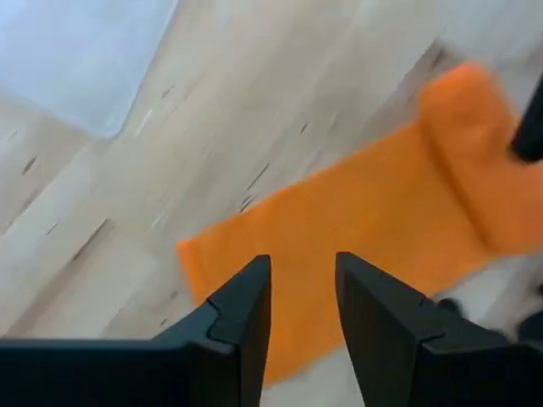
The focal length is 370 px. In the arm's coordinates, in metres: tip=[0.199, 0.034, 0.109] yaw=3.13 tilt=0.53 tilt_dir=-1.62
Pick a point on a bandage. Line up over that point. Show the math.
Bandage: pixel (338, 231)
Going straight down, the gripper lands at: (286, 271)
Gap right in the picture ≈ 0.034 m
Gap up in the picture ≈ 0.026 m
Picture right, in the arm's axes = (cos(yaw), sin(yaw)) = (cos(3.13), sin(3.13)) = (-1.000, 0.012)
Picture up, in the arm's axes = (-sin(yaw), cos(yaw)) = (-0.012, -1.000)
Move = gap right × picture right + gap up × picture up = 0.034 × (-1.000, 0.012) + 0.026 × (-0.012, -1.000) = (-0.034, -0.026) m
Target = tip + move = (0.199, 0.034) + (-0.034, -0.026) = (0.165, 0.008) m
Distance to move = √((-0.034)² + (-0.026)²) = 0.043 m
Lined up already (within 0.02 m)? 0.043 ≥ 0.02, so no
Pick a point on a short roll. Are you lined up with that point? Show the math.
Short roll: pixel (482, 153)
Going straight down, the gripper lands at: (286, 271)
Gap right in the picture ≈ 0.122 m
Gap up in the picture ≈ 0.072 m
Picture right, in the arm's axes = (cos(yaw), sin(yaw)) = (cos(3.13), sin(3.13)) = (-1.000, 0.012)
Picture up, in the arm's axes = (-sin(yaw), cos(yaw)) = (-0.012, -1.000)
Move = gap right × picture right + gap up × picture up = 0.122 × (-1.000, 0.012) + 0.072 × (-0.012, -1.000) = (-0.123, -0.071) m
Target = tip + move = (0.199, 0.034) + (-0.123, -0.071) = (0.076, -0.037) m
Distance to move = √((-0.123)² + (-0.071)²) = 0.142 m
Lined up (within 0.02 m)? 0.142 ≥ 0.02, so no
